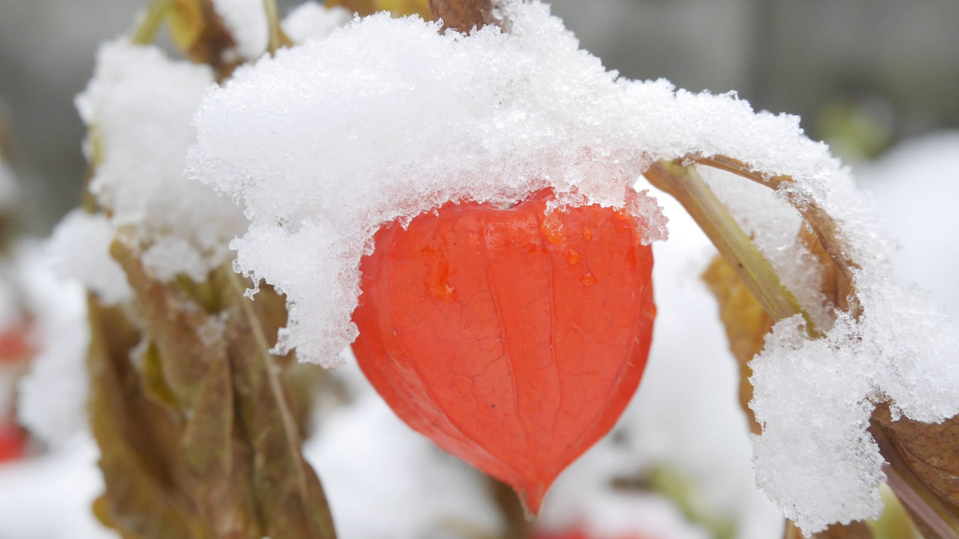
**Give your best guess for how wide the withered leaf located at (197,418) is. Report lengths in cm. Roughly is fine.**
My estimate is 4 cm.

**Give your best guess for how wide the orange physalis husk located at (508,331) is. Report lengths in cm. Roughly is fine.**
My estimate is 4 cm.

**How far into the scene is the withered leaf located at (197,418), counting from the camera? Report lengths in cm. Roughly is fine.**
The withered leaf located at (197,418) sits about 18 cm away.

